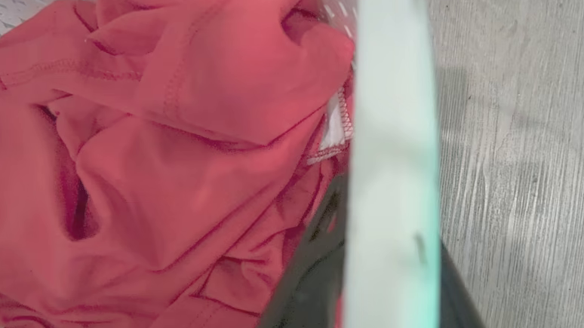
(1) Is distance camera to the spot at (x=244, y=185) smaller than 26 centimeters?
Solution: Yes.
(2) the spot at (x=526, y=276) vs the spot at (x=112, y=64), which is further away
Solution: Of the spot at (x=526, y=276) and the spot at (x=112, y=64), the one sitting further away is the spot at (x=526, y=276).
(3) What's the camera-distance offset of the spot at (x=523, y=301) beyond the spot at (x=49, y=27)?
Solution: From the viewpoint, the spot at (x=523, y=301) is farther than the spot at (x=49, y=27) by approximately 12.6 centimeters.
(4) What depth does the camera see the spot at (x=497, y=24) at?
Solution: The spot at (x=497, y=24) appears at a camera distance of 28.0 centimeters.
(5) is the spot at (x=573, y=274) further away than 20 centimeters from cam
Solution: Yes.
